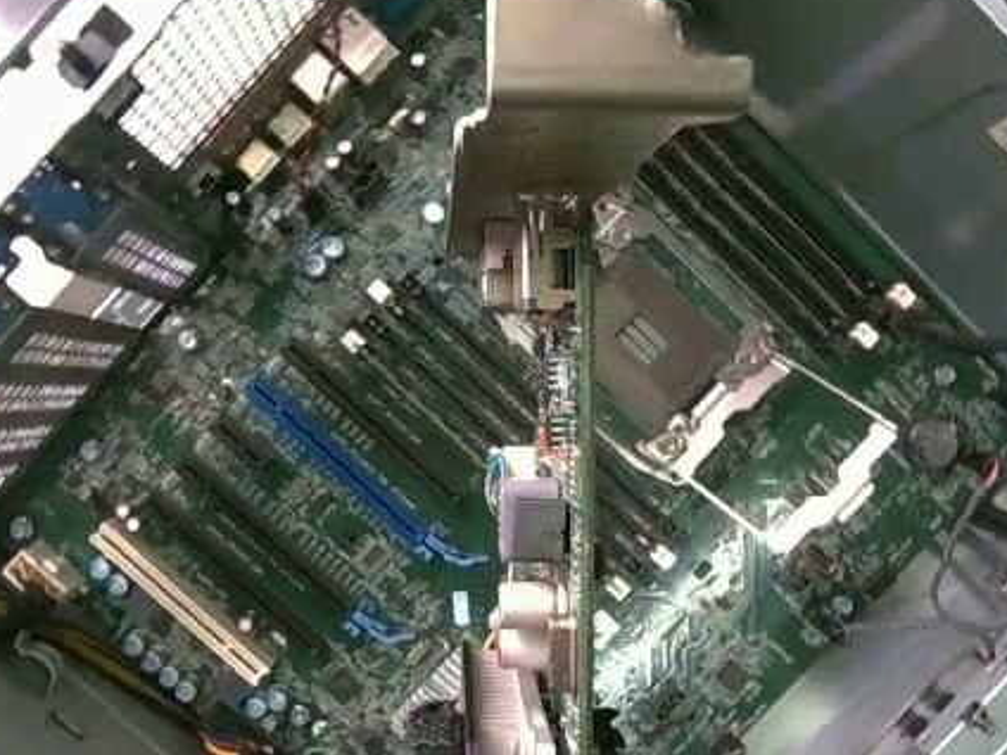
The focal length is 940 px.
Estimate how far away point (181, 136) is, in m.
0.307
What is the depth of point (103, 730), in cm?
33.3
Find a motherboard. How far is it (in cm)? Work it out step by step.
Position in the image: (269, 504)
Endpoints: (213, 202), (788, 685)
Size in the image = sqrt((788 - 213)^2 + (685 - 202)^2) = 751 px
Physical size ≈ 29.7 cm
Distance from the camera = focal length * physical size / size in the image = 940 * 29.7 / 751 = 37.2 cm
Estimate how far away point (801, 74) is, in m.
0.321
